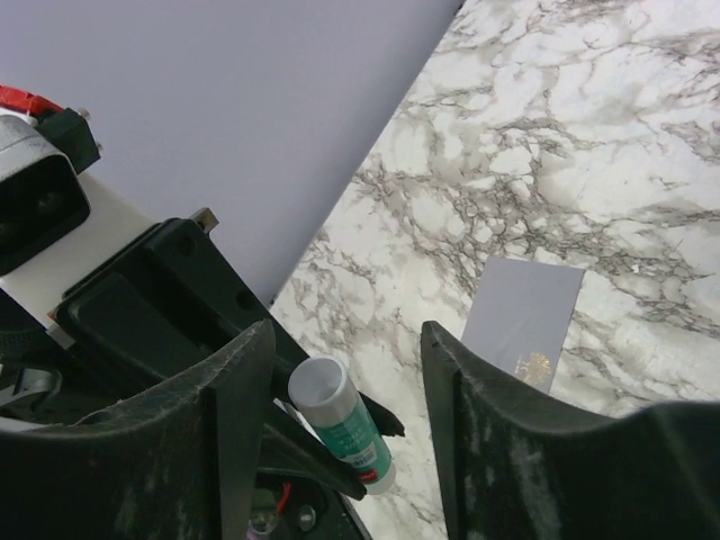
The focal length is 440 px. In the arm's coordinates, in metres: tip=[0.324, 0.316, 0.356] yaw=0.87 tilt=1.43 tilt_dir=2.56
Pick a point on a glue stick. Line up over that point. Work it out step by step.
Glue stick: pixel (321, 388)
Spot straight below the gripper: (615, 444)
Gap right in the picture: about -0.002 m
Gap up in the picture: about -0.020 m (measured in the arm's xy plane; from this camera angle, the point appears above the landing spot)
Picture right, in the arm's axes = (cos(yaw), sin(yaw)) = (cos(0.87), sin(0.87)) = (0.645, 0.764)
Picture up, in the arm's axes = (-sin(yaw), cos(yaw)) = (-0.764, 0.645)
Move = gap right * picture right + gap up * picture up = -0.002 * (0.645, 0.764) + (-0.020) * (-0.764, 0.645) = (0.014, -0.014) m
New position = tip + move = (0.324, 0.316) + (0.014, -0.014) = (0.338, 0.302) m
Length of the move = sqrt(0.014^2 + (-0.014)^2) = 0.01980 m
Lined up before the move (within 0.02 m)? 0.01980 < 0.02, so yes
